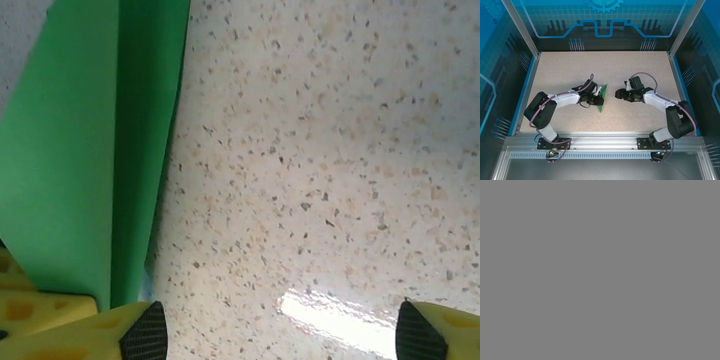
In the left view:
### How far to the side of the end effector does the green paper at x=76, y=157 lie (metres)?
0.071 metres to the left, roughly.

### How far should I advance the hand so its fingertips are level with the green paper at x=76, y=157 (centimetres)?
Roughly 6.2 centimetres.

